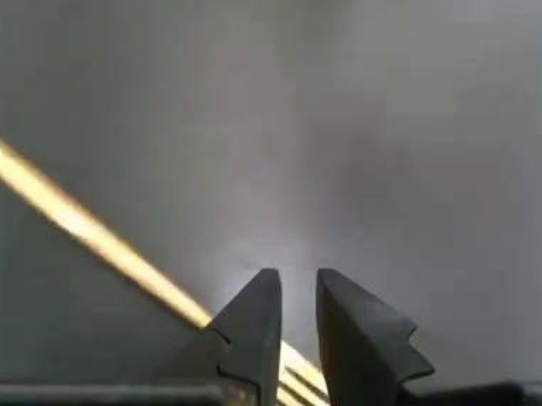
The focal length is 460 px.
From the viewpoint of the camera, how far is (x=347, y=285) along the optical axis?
0.095 m

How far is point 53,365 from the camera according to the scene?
0.513 feet

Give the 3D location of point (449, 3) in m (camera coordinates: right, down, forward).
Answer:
(0.098, -0.110, 0.256)

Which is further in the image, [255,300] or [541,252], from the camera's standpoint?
[541,252]

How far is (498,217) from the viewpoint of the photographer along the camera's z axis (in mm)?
227

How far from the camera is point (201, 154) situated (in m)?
0.193

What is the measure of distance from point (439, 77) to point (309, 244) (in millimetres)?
118

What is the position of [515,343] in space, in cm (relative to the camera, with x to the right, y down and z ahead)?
(11.2, 6.4, 21.1)

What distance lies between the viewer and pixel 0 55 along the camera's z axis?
0.180m

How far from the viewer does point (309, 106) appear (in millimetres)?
214

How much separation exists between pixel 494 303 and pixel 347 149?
98 mm

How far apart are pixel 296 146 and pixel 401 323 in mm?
138

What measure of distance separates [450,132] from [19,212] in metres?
0.199

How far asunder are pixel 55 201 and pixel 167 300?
0.057m

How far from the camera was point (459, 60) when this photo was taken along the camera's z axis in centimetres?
24.7

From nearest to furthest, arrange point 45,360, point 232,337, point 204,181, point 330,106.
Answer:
point 232,337, point 45,360, point 204,181, point 330,106

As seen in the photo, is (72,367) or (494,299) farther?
(494,299)

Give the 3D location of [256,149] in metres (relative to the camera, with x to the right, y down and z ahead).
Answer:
(-0.006, -0.023, 0.200)

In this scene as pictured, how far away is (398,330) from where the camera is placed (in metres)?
0.074

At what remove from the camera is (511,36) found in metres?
0.263

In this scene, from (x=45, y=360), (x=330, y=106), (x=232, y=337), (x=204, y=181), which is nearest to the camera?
(x=232, y=337)

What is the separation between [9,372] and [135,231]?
6.5cm
